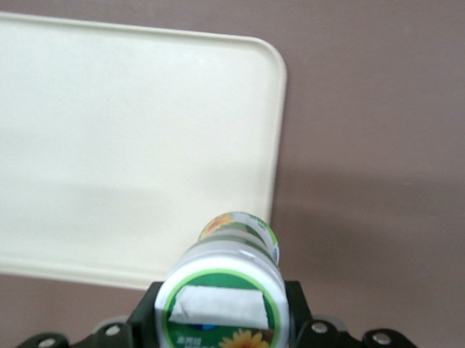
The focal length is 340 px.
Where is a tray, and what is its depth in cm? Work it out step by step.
Location: (122, 143)
Opposite edges: (101, 283), (127, 26)
Size in the image = √((127 - 101)² + (283 - 26)²) = 258 px
Real size ≈ 27.5 cm
Depth = focal length × real size / size in the image = 340 × 27.5 / 258 = 36.2 cm
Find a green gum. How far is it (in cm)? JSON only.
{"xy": [226, 315], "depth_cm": 12.8}
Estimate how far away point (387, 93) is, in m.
0.32
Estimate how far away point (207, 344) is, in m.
0.13
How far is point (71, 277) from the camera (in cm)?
37.7
